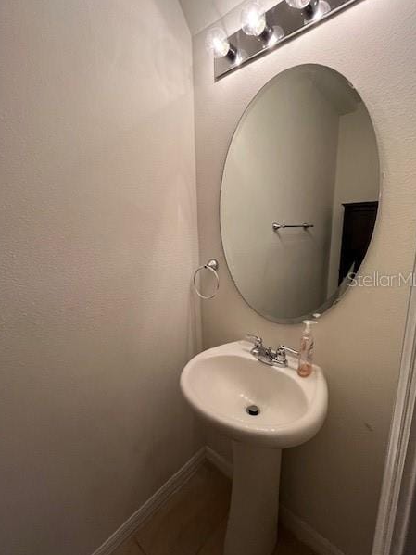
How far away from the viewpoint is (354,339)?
772 millimetres

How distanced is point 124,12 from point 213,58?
34 cm

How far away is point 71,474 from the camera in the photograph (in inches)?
33.4

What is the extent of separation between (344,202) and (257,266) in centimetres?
40

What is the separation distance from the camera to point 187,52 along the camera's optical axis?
102 cm

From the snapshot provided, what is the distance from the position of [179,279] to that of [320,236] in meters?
0.62

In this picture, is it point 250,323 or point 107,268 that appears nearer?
point 107,268

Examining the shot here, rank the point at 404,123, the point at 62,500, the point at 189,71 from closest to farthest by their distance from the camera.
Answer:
1. the point at 404,123
2. the point at 62,500
3. the point at 189,71

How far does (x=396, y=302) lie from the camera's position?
0.68 m

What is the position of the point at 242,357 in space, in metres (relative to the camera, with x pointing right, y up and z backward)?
(0.14, -0.33, -0.97)

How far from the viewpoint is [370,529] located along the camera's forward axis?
2.72 ft

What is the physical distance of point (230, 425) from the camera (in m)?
0.64

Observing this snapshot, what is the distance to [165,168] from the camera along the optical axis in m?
0.99

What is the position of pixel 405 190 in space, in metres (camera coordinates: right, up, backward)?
(0.54, 0.24, -0.64)

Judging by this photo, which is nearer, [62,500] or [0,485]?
[0,485]

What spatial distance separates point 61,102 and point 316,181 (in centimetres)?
84

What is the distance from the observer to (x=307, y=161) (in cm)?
86

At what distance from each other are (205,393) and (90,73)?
114 cm

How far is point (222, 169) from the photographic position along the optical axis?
1.04 meters

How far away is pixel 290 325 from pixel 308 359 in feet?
0.46

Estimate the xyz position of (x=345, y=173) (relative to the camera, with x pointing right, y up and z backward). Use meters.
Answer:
(0.44, 0.33, -0.76)

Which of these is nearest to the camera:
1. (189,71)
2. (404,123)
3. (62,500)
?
(404,123)

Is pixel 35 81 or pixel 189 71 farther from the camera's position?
pixel 189 71
